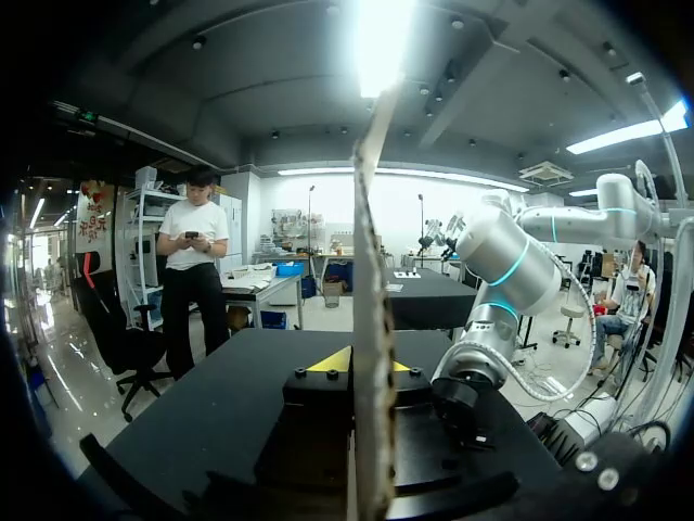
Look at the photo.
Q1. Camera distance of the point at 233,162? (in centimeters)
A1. Around 373.2 cm.

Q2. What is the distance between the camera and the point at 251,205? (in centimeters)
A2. Around 420.7 cm.

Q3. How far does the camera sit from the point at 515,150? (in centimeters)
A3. Around 382.3 cm.

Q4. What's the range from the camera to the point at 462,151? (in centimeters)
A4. Around 417.3 cm.

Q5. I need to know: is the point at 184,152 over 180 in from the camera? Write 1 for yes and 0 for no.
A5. 0

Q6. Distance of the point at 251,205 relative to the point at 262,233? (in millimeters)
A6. Around 746 mm.

